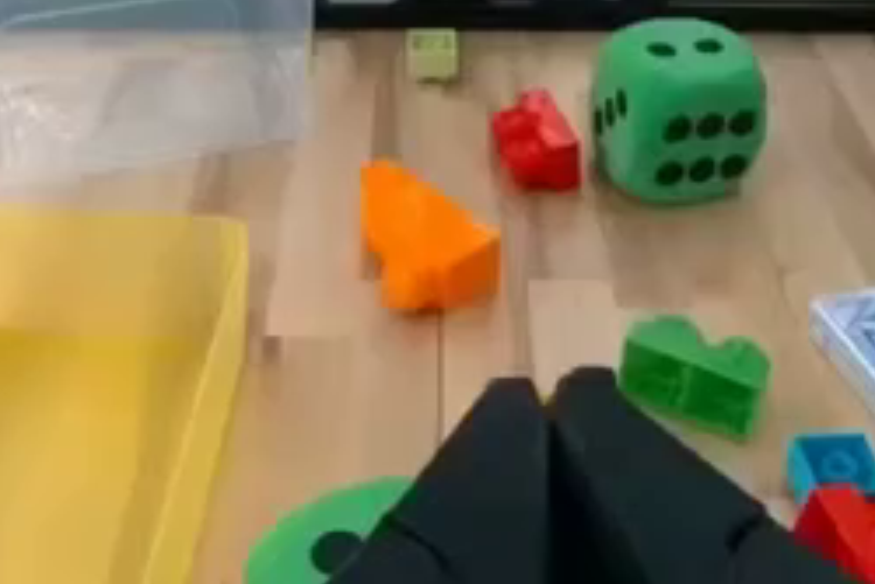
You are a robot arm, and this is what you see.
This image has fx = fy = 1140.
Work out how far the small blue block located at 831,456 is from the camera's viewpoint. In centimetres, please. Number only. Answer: 46.6
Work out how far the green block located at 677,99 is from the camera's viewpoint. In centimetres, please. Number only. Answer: 59.6
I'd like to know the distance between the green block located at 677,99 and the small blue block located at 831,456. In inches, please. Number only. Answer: 8.3
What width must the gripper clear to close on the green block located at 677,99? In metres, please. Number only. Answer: 0.094
